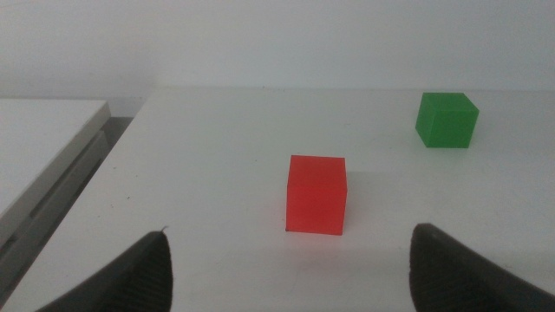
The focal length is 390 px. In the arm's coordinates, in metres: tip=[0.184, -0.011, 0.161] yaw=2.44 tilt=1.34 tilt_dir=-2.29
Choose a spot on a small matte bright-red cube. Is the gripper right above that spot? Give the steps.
Small matte bright-red cube: at (316, 195)
Spot straight below the gripper: below the picture
Offset right in the picture ≈ 0.036 m
Offset up in the picture ≈ 0.172 m
Picture right, in the arm's axes = (cos(yaw), sin(yaw)) = (cos(2.44), sin(2.44)) = (-0.764, 0.645)
Picture up, in the arm's axes = (-sin(yaw), cos(yaw)) = (-0.645, -0.764)
Move = offset right * picture right + offset up * picture up = 0.036 * (-0.764, 0.645) + 0.172 * (-0.645, -0.764) = (-0.138, -0.108) m
Goal = tip + move = (0.184, -0.011) + (-0.138, -0.108) = (0.046, -0.119) m
Length of the move = sqrt((-0.138)^2 + (-0.108)^2) = 0.175 m
Lined up (within 0.02 m)? 0.175 >= 0.02, so no
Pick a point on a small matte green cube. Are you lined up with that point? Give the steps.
Small matte green cube: at (447, 120)
Spot straight below the gripper: below the picture
Offset right in the picture ≈ 0.204 m
Offset up in the picture ≈ 0.321 m
Picture right, in the arm's axes = (cos(yaw), sin(yaw)) = (cos(2.44), sin(2.44)) = (-0.764, 0.645)
Picture up, in the arm's axes = (-sin(yaw), cos(yaw)) = (-0.645, -0.764)
Move = offset right * picture right + offset up * picture up = 0.204 * (-0.764, 0.645) + 0.321 * (-0.645, -0.764) = (-0.363, -0.114) m
Goal = tip + move = (0.184, -0.011) + (-0.363, -0.114) = (-0.179, -0.125) m
Length of the move = sqrt((-0.363)^2 + (-0.114)^2) = 0.380 m
Lined up (within 0.02 m)? 0.380 >= 0.02, so no
